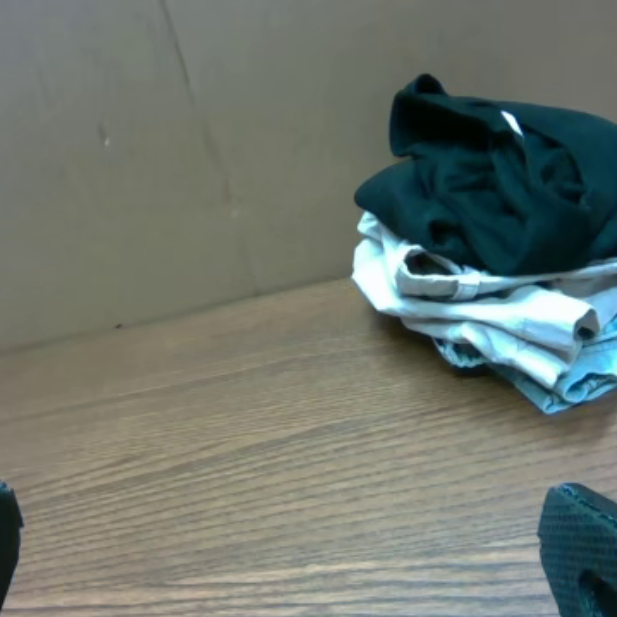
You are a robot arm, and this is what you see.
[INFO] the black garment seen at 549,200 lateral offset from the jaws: right: 0.163 metres
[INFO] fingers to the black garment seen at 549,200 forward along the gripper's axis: 0.263 metres
